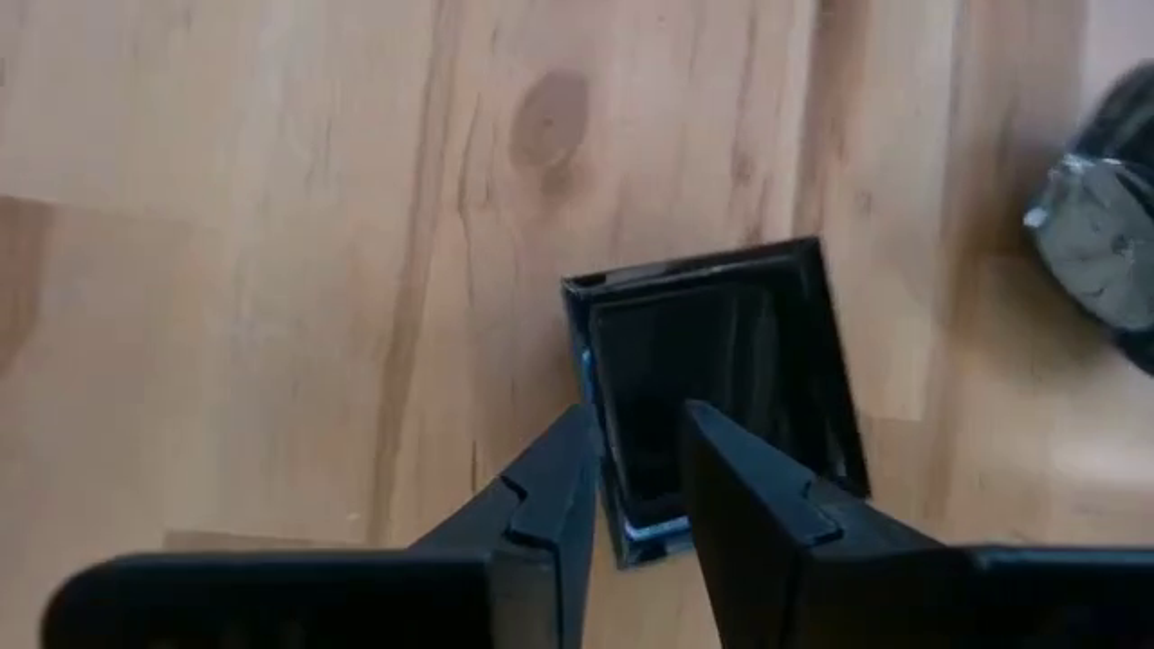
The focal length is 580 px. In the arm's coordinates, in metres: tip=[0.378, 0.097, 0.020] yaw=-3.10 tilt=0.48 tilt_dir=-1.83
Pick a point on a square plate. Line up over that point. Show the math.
Square plate: at (722, 381)
Where the gripper would land: (622, 418)
Error right in the image ≈ 0.024 m
Error up in the image ≈ 0.009 m
Image right, in the arm's axes = (cos(yaw), sin(yaw)) = (cos(-3.10), sin(-3.10)) = (-0.999, -0.042)
Image up, in the arm's axes = (-sin(yaw), cos(yaw)) = (0.042, -0.999)
Move = error right * image right + error up * image up = 0.024 * (-0.999, -0.042) + 0.009 * (0.042, -0.999) = (-0.024, -0.010) m
Goal = tip + move = (0.378, 0.097) + (-0.024, -0.010) = (0.354, 0.087) m
Length of the move = sqrt((-0.024)^2 + (-0.010)^2) = 0.026 m
Lined up before moving (within 0.02 m)? 0.026 >= 0.02, so no
